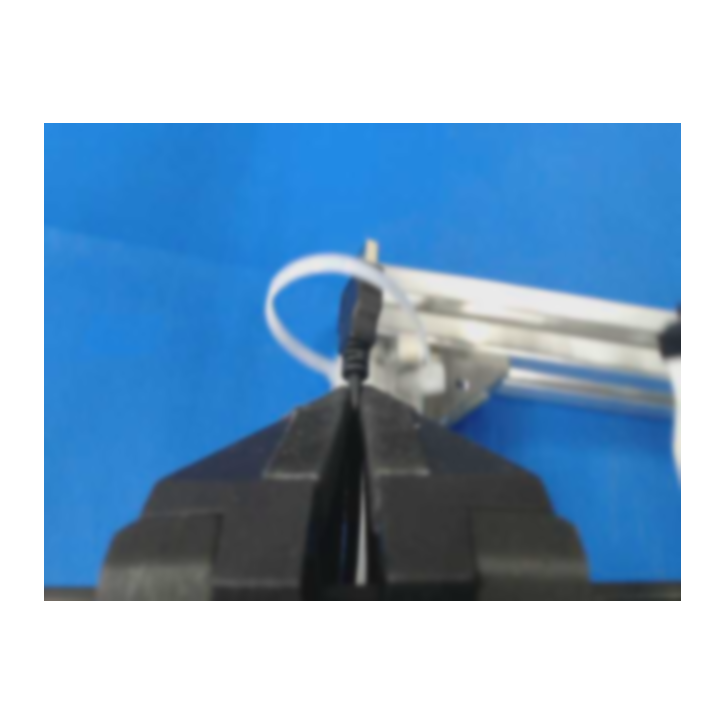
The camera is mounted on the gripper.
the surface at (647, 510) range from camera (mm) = 227
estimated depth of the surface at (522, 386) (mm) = 232
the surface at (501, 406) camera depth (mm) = 241
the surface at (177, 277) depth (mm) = 256
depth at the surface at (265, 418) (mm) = 228
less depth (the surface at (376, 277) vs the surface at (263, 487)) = surface at (263, 487)
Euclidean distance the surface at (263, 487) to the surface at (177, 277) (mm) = 184
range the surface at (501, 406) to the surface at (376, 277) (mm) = 106
